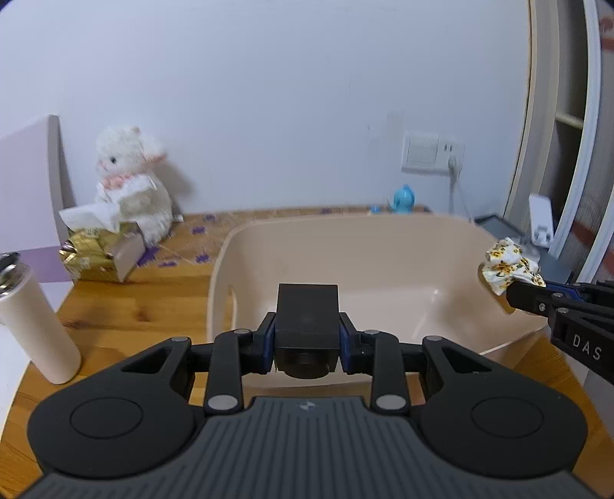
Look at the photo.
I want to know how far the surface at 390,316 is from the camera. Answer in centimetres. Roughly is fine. The depth is 35cm.
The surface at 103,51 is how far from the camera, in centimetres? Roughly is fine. Maybe 36cm.
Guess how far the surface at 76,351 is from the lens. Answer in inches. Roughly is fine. Roughly 10in.
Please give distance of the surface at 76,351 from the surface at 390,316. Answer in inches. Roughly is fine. About 16in.
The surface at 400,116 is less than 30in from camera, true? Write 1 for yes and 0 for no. 1
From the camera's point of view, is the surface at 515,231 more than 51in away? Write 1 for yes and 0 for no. 0
